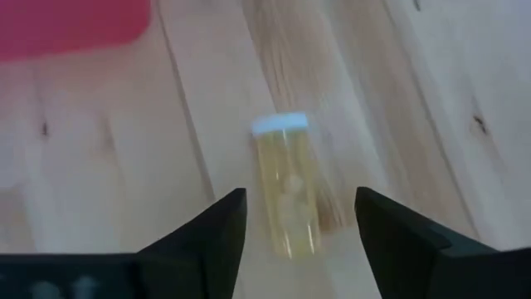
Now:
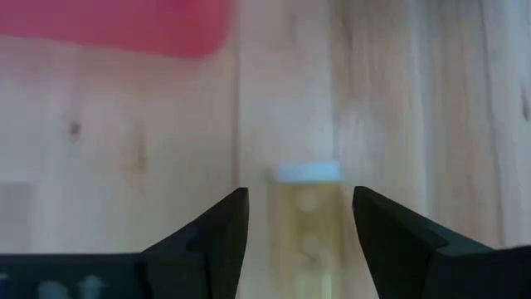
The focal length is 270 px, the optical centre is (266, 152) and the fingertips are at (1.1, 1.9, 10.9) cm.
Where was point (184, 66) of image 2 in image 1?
[121, 53]
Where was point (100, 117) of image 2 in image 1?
[64, 113]
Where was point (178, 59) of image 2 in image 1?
[115, 48]
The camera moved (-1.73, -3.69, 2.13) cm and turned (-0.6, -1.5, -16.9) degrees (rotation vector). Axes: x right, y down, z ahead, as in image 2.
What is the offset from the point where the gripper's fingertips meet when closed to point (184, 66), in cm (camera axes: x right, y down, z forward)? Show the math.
In image 1: (121, 53)
Lens distortion: small
Without the rotation = (121, 53) rotated by (0.6, 1.5, 16.9) degrees = (164, 14)
Parallax in y = 14 - 66 = -52 px
Pixels from centre = 14 - 152 = -138 px
Depth = (focal length * move down - pixels from centre * move ahead) / parallax = (270 * (-3.69) - (-138) * 2.13) / (-52) = (-996.3 - (-293.94)) / (-52) = -702.36 / (-52) = 13.5 cm
Right of the camera = (x - centre x) * depth / focal length = (184 - 266) * 13.5 / 270 = -4.1 cm
Down from the camera = (y - centre y) * depth / focal length = (66 - 152) * 13.5 / 270 = -4.3 cm
From the fingertips = (right, down, depth) - fingertips = (-4.1, -4.3, 13.5) - (1.1, 1.9, 10.9) = (-5.2, -6.2, 2.6) cm
Between the fingers? no
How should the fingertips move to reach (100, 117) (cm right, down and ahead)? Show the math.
In image 1: (64, 113)
Lens distortion: small
Without the rotation = (64, 113) rotated by (0.6, 1.5, 16.9) degrees = (94, 56)
Parallax in y = 56 - 117 = -61 px
Pixels from centre = 56 - 152 = -96 px
Depth = (focal length * move down - pixels from centre * move ahead) / parallax = (270 * (-3.69) - (-96) * 2.13) / (-61) = (-996.3 - (-204.48)) / (-61) = -791.82 / (-61) = 13.0 cm
Right of the camera = (x - centre x) * depth / focal length = (100 - 266) * 13.0 / 270 = -8.0 cm
Down from the camera = (y - centre y) * depth / focal length = (117 - 152) * 13.0 / 270 = -1.7 cm
From the fingertips = (right, down, depth) - fingertips = (-8.0, -1.7, 13.0) - (1.1, 1.9, 10.9) = (-9.1, -3.6, 2.1) cm
Between the fingers? no
